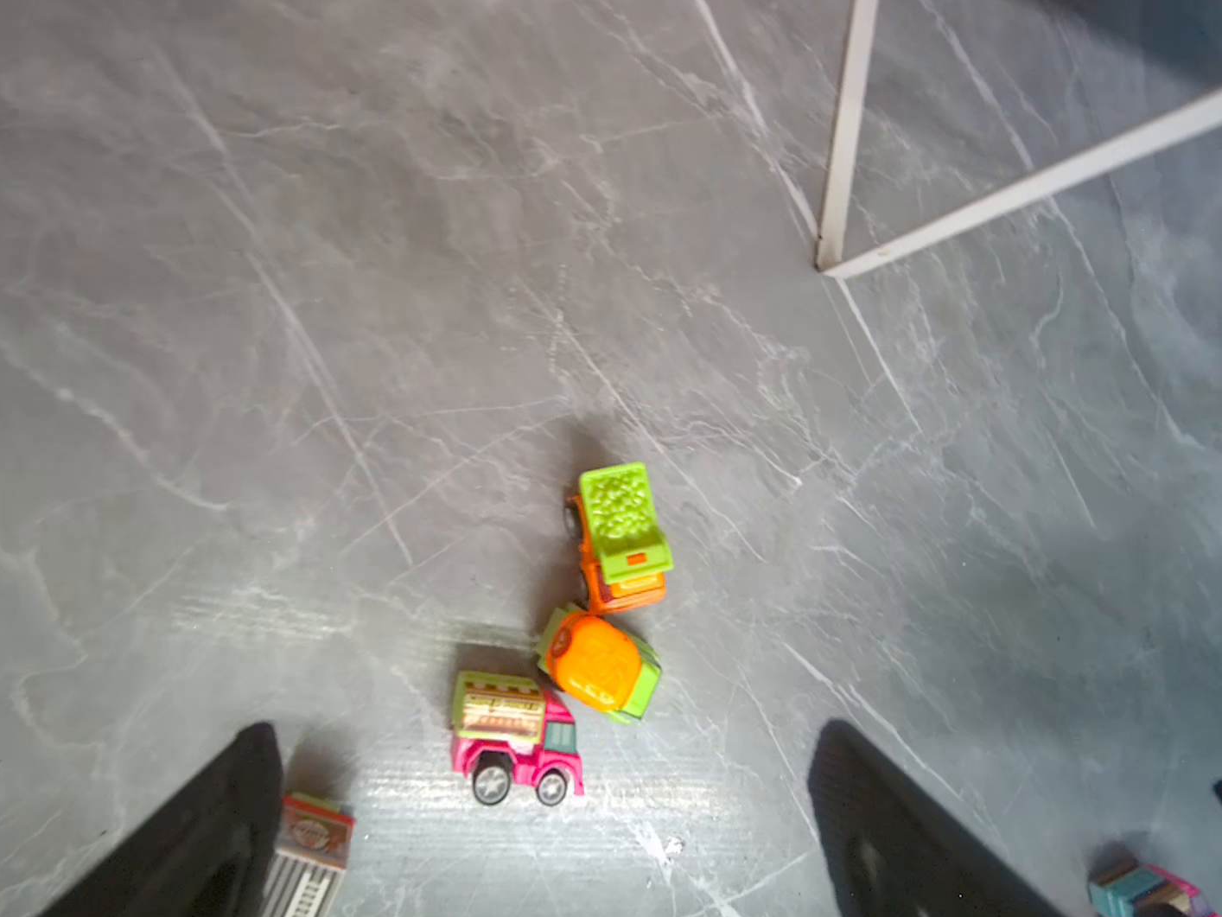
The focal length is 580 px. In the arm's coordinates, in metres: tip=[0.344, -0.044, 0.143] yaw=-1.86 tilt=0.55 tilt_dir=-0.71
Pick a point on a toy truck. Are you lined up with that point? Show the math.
Toy truck: pixel (512, 721)
Going straight down, the gripper lands at: (460, 580)
Gap right in the picture ≈ 0.015 m
Gap up in the picture ≈ -0.040 m
Picture right, in the arm's axes = (cos(yaw), sin(yaw)) = (cos(-1.86), sin(-1.86)) = (-0.285, -0.958)
Picture up, in the arm's axes = (-sin(yaw), cos(yaw)) = (0.958, -0.285)
Move = gap right × picture right + gap up × picture up = 0.015 × (-0.285, -0.958) + (-0.040) × (0.958, -0.285) = (-0.043, -0.003) m
New position = tip + move = (0.344, -0.044) + (-0.043, -0.003) = (0.301, -0.047) m
Length of the move = √((-0.043)² + (-0.003)²) = 0.043 m
Lined up (within 0.02 m)? 0.043 ≥ 0.02, so no
